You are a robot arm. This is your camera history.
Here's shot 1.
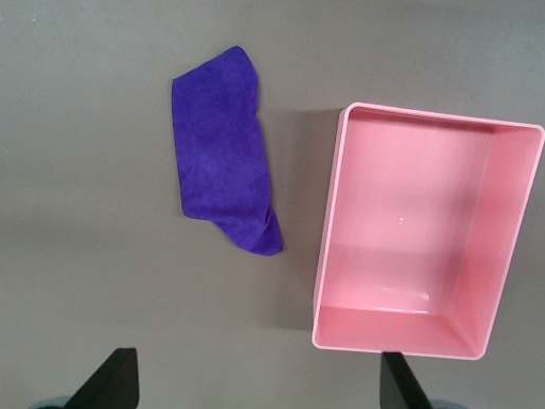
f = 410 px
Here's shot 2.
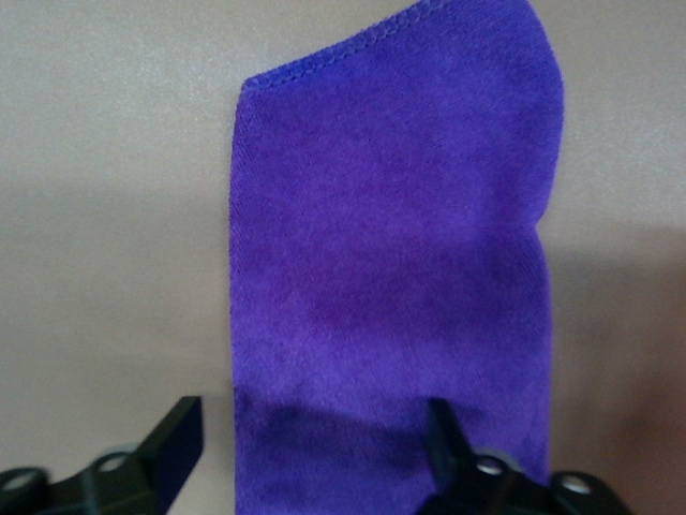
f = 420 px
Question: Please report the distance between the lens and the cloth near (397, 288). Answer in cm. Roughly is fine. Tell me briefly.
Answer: Roughly 15 cm.

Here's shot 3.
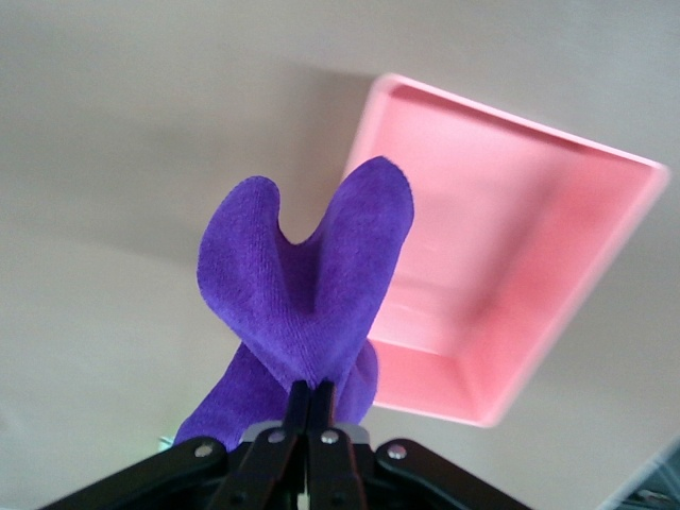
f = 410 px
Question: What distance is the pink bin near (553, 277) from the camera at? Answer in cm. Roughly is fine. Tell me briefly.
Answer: Close to 41 cm.

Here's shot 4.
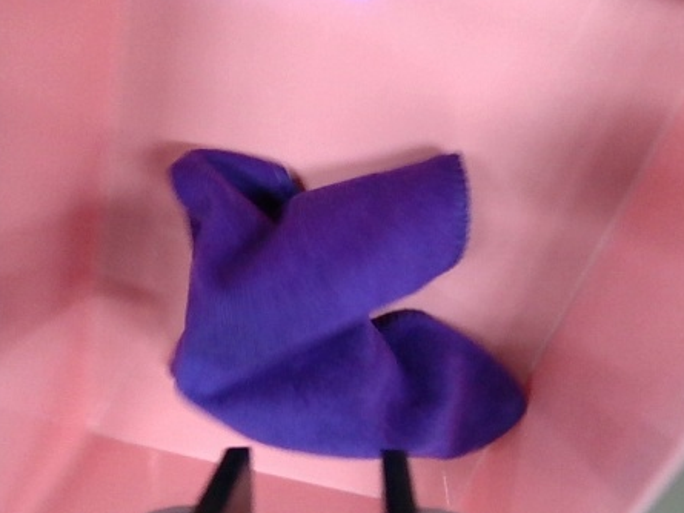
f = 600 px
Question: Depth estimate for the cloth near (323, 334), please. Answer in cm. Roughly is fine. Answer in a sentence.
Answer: The cloth near (323, 334) sits about 24 cm away.

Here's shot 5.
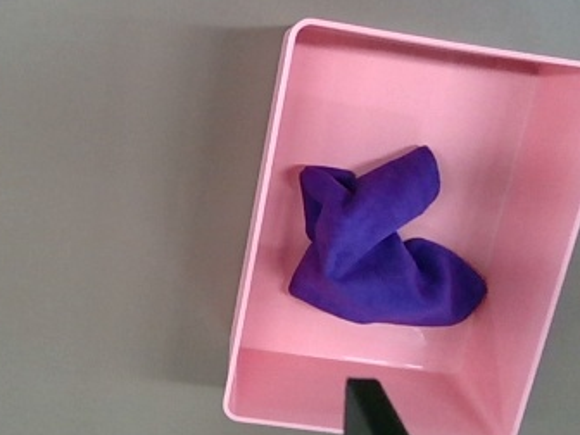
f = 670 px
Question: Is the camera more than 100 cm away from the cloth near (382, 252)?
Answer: no

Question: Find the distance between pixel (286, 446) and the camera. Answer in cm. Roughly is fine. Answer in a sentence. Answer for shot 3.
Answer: It's about 11 cm away.

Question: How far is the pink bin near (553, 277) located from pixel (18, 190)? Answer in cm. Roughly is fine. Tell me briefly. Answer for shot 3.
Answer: Roughly 56 cm in a straight line.

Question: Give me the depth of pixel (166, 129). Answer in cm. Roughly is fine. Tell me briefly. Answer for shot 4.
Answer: Roughly 25 cm from the viewpoint.

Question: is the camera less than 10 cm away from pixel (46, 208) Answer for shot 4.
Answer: no

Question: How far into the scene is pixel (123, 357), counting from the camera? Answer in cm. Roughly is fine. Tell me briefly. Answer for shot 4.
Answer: Depth: 31 cm.

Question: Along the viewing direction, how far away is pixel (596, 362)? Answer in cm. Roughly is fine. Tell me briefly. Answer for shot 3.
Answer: Estimated at 56 cm.

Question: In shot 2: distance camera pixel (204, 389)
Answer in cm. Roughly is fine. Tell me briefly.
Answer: 17 cm or so.

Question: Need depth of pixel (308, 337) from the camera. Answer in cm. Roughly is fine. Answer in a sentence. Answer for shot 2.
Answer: That's 15 cm.

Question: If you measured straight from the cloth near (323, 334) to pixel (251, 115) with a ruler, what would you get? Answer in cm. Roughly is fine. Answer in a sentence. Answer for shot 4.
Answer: That's roughly 10 cm.

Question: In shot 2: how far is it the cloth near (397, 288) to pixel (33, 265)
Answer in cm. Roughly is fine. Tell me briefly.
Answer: Approximately 15 cm.

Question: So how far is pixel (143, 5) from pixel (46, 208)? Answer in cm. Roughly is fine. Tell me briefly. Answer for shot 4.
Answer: roughly 9 cm

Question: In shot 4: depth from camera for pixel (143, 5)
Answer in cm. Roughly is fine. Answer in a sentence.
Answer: Pixel (143, 5) sits about 23 cm away.

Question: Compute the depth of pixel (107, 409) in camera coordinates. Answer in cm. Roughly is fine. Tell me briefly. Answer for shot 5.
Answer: Approximately 65 cm.

